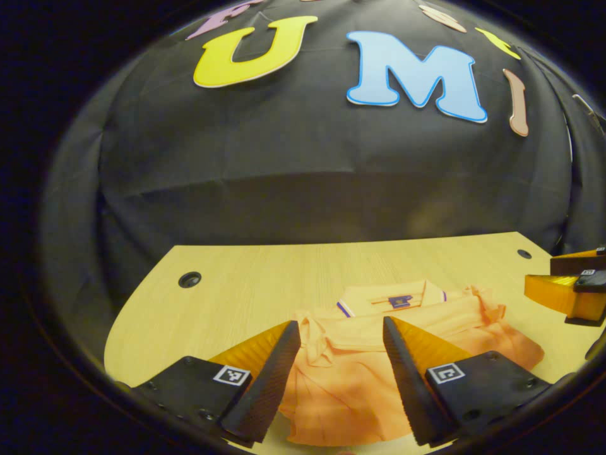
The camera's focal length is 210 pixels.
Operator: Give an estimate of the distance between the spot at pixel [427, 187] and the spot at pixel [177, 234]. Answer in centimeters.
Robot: Roughly 73.3 centimeters.
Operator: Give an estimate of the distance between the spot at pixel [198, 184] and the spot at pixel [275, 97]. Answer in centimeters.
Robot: Roughly 31.4 centimeters.
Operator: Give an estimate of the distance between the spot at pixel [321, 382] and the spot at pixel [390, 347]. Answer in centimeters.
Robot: Roughly 14.2 centimeters.
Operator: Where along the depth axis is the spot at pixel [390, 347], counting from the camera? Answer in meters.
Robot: Roughly 0.096 meters.
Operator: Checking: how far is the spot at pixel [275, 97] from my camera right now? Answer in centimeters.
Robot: Roughly 38.1 centimeters.
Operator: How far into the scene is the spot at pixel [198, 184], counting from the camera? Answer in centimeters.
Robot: Roughly 48.5 centimeters.
